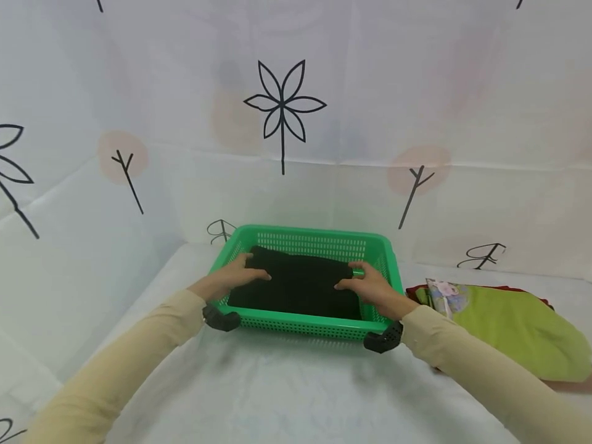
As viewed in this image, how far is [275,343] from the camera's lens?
0.53 m

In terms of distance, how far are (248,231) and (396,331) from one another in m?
0.40

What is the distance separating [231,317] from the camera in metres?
0.44

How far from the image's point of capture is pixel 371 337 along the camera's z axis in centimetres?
40.9

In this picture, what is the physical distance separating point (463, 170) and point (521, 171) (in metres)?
0.10

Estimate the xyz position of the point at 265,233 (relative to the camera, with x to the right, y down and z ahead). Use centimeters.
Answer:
(-7.4, 3.1, 69.1)

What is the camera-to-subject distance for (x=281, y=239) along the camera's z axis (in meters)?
0.69

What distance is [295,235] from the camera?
68.9cm

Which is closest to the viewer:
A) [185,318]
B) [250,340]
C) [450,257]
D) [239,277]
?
[185,318]

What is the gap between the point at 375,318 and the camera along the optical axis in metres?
0.57

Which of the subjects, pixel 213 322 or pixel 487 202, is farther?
pixel 487 202

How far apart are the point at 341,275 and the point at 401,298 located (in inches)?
18.41

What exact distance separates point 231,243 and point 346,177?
0.930ft

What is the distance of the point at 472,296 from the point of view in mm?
543

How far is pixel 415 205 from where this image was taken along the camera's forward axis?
590 mm

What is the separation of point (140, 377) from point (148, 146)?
49.2cm

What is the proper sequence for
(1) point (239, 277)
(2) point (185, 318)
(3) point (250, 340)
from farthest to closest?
(3) point (250, 340)
(1) point (239, 277)
(2) point (185, 318)

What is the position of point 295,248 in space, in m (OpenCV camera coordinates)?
(-0.001, 0.069, 0.681)

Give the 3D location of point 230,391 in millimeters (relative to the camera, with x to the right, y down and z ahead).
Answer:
(-104, 298, 461)

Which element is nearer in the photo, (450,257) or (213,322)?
(213,322)

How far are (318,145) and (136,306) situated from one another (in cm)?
52.1

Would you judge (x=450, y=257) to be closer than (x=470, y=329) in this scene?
No

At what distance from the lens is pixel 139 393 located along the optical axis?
1.515ft
